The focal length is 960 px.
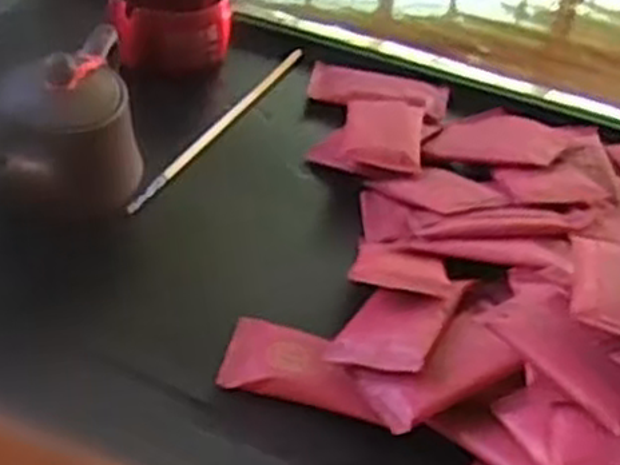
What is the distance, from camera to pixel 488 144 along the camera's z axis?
610mm

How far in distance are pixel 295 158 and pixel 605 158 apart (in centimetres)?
19.5

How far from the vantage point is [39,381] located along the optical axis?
0.460m

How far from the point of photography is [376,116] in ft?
2.071

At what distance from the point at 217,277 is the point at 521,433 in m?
0.203

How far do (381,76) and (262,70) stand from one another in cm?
8.4

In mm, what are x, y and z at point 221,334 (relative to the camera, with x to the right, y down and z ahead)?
(-48, 56, 523)

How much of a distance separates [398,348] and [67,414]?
0.527ft

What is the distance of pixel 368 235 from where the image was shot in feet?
1.864

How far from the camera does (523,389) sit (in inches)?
17.69

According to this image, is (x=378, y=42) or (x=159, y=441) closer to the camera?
(x=159, y=441)

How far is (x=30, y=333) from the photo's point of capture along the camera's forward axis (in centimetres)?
49.1

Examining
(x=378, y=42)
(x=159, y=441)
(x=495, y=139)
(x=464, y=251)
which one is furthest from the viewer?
(x=378, y=42)

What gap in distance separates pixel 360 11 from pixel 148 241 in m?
0.249

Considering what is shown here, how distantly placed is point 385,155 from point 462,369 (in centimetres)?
18.8

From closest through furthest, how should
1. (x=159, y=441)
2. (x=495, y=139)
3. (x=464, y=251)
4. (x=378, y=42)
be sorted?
(x=159, y=441) < (x=464, y=251) < (x=495, y=139) < (x=378, y=42)

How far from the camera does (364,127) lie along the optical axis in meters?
0.619

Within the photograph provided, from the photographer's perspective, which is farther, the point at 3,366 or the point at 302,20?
the point at 302,20

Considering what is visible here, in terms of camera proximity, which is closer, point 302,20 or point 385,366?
point 385,366

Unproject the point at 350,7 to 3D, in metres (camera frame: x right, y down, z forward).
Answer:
(0.028, -0.160, 0.702)

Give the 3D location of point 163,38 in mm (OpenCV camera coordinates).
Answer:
(-99, -131, 647)

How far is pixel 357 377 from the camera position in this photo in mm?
462

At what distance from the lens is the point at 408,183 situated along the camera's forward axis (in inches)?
23.22
